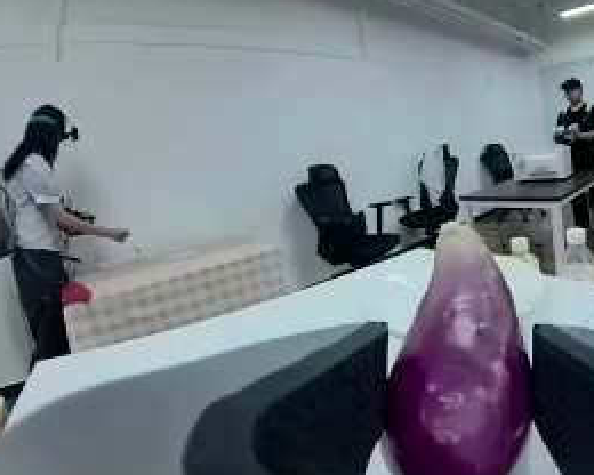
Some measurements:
In the real scene, pixel column 309, row 71 and pixel column 405, row 122 are separated by 1.22 metres, point to point.
The depth of pixel column 277, row 14 is 2.76 metres.
As the crow flies, pixel column 277, row 14 to pixel column 556, row 186 is 2.72 metres.
Pixel column 426, row 181 lies at roughly 3.55 metres from the camera.
Between pixel column 309, row 71 and pixel column 405, row 122, the greater distance from the camera belongs to pixel column 405, row 122.
In the real scene, pixel column 426, row 181 and pixel column 238, row 163 are separated by 1.95 metres, point to point.
For pixel column 238, row 163 versus pixel column 556, row 186, closer to the camera is pixel column 556, row 186.
